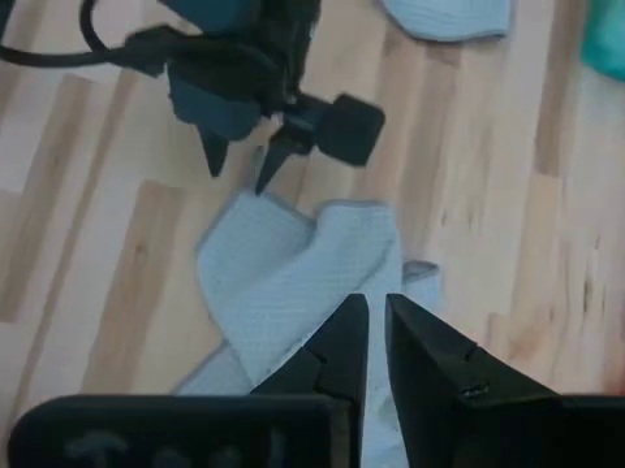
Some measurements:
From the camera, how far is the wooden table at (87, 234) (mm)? Its depth is about 358 mm.
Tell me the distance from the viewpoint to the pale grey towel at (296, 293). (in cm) I'd say 37 cm.
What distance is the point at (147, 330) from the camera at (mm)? Looks like 354 mm.
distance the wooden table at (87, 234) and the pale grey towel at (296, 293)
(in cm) Looks like 18 cm.
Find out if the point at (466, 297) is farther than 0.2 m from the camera yes
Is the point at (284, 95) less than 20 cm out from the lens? no
